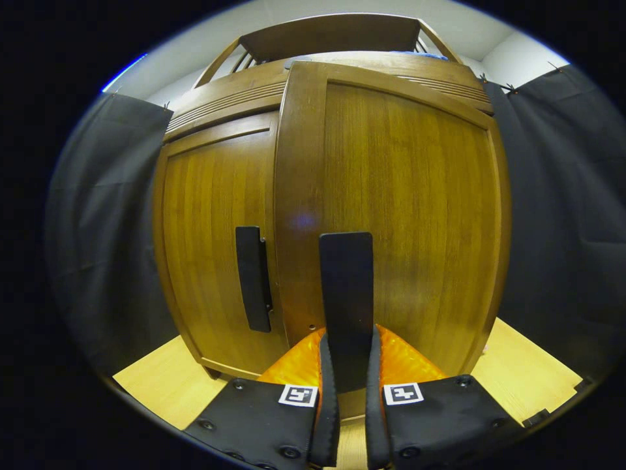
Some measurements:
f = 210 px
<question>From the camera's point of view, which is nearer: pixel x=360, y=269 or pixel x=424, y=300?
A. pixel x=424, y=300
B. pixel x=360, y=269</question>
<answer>B. pixel x=360, y=269</answer>
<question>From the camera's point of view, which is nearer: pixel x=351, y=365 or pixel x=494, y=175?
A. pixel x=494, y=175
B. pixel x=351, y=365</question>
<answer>B. pixel x=351, y=365</answer>
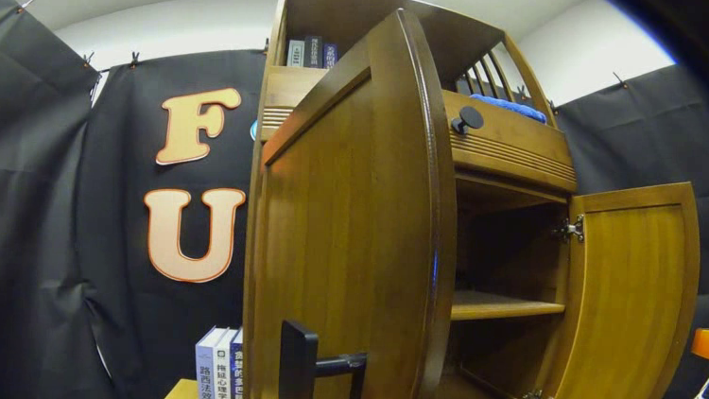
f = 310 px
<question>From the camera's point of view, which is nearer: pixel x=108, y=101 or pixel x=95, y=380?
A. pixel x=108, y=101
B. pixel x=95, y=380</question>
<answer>B. pixel x=95, y=380</answer>
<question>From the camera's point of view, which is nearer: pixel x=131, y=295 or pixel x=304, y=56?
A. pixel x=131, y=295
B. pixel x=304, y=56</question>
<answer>B. pixel x=304, y=56</answer>
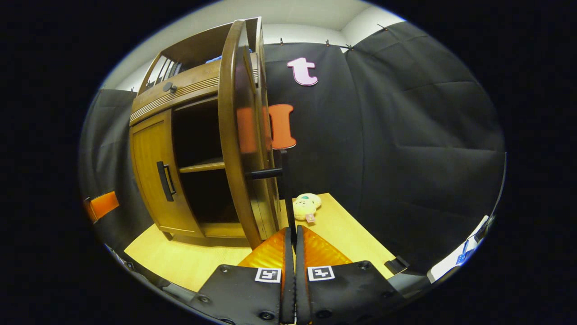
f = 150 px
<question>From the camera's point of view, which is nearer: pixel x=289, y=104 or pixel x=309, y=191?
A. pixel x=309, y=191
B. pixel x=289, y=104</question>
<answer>B. pixel x=289, y=104</answer>
